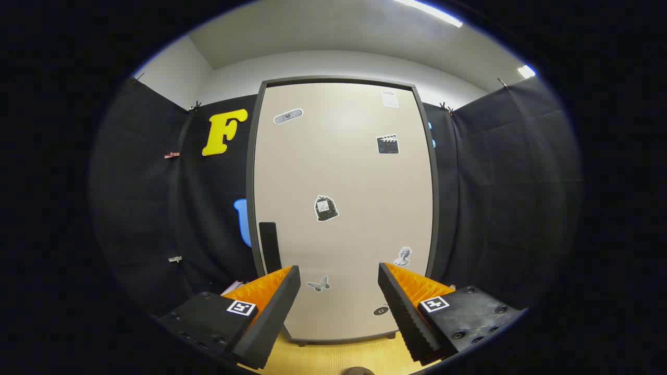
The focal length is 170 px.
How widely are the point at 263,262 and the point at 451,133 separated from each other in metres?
1.30

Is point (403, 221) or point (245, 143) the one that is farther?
point (245, 143)

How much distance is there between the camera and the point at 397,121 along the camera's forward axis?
32.6 centimetres

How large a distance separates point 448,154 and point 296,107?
1.01m

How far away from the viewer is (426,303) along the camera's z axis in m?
0.06

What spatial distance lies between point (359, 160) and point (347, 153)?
0.03 m

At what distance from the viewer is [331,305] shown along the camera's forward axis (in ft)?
0.99

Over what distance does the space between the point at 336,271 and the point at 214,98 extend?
1.49 meters

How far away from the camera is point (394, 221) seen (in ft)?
1.04

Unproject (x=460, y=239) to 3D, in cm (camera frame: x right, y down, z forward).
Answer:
(79.6, 33.6, 85.3)

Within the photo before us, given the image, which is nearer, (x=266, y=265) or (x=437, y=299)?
(x=437, y=299)

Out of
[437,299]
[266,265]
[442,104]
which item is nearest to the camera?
[437,299]

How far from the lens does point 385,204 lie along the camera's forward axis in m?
0.32

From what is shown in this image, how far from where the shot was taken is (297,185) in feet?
1.00

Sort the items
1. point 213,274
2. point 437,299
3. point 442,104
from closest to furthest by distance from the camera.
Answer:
point 437,299
point 213,274
point 442,104

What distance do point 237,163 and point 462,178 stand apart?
1367 mm

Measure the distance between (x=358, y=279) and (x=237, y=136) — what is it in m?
0.99

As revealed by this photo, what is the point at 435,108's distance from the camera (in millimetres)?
930

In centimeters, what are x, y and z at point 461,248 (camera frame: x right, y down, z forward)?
(80.6, 40.0, 83.6)

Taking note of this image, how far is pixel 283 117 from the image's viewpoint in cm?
31.0

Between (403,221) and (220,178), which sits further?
(220,178)

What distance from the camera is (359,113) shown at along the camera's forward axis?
32.2 cm

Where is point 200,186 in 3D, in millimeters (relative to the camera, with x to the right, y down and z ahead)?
(-781, -53, 744)
